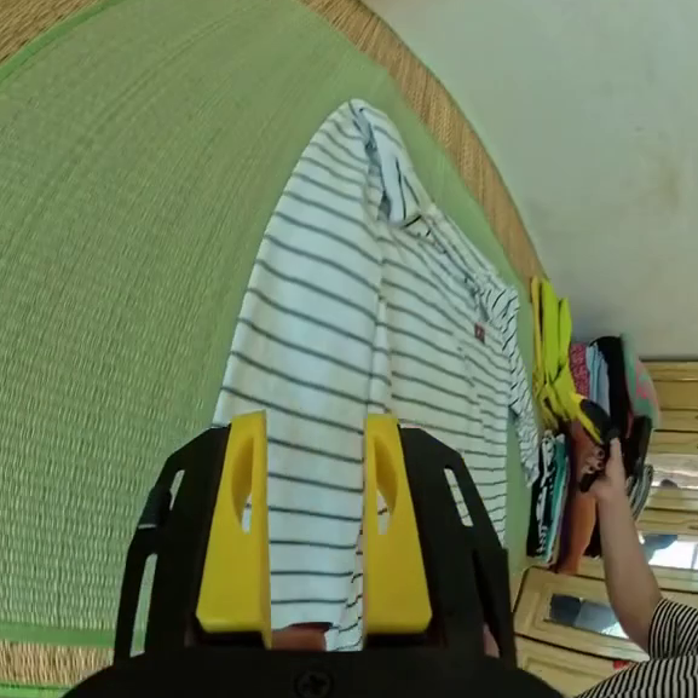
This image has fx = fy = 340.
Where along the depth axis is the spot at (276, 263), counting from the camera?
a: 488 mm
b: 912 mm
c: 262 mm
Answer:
c
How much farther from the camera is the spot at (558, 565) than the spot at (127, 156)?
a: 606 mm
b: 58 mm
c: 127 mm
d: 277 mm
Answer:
a
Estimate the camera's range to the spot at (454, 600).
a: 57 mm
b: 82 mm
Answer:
a
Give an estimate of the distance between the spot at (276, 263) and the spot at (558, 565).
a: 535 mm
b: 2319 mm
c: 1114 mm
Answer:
c
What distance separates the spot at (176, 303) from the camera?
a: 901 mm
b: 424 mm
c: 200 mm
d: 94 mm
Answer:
c
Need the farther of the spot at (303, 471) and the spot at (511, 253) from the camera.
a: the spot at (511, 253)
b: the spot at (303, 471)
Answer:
a
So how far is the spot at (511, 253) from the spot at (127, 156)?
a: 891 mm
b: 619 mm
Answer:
a
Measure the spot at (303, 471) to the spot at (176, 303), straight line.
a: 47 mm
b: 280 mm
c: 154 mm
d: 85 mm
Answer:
c
